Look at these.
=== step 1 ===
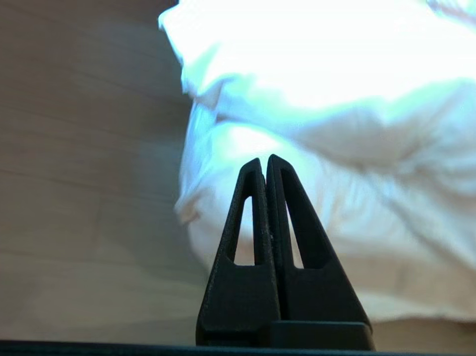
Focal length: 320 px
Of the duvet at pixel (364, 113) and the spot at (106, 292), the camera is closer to the duvet at pixel (364, 113).
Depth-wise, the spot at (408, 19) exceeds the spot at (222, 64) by 67 millimeters.
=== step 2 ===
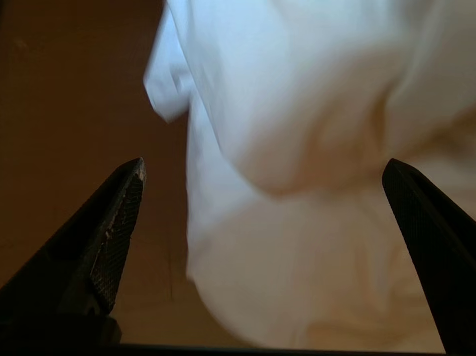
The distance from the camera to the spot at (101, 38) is 1076 millimeters.
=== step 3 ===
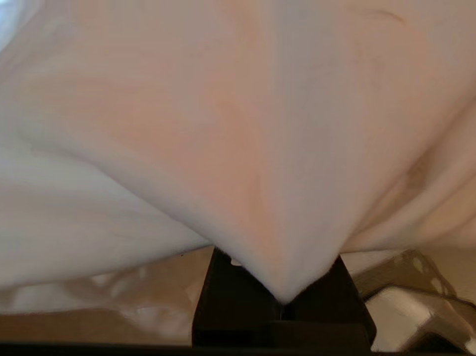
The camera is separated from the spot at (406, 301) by 539 millimeters.
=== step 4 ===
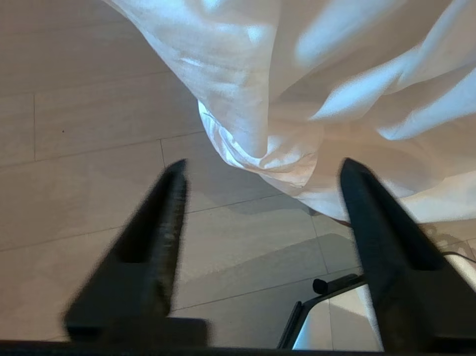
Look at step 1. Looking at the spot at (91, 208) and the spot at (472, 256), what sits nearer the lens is the spot at (472, 256).
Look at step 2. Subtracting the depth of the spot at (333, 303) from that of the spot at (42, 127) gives 694 millimeters.
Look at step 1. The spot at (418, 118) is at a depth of 400 millimeters.
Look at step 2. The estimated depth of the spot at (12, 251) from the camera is 806 millimeters.
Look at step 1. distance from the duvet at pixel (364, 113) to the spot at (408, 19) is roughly 190 millimeters
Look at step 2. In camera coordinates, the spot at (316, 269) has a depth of 255 millimeters.
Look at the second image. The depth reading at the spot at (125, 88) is 1012 millimeters.
